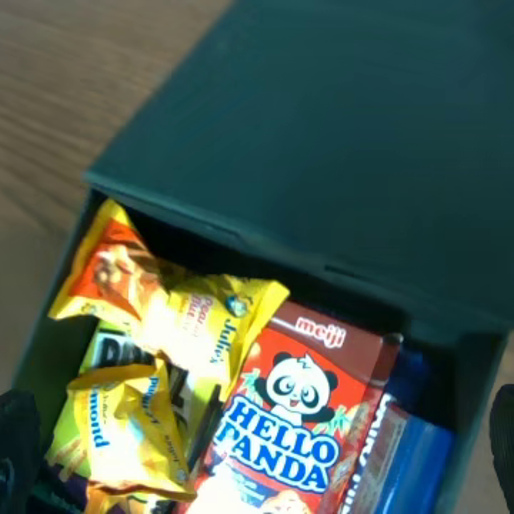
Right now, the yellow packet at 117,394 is fourteen centimetres from the gripper tips.
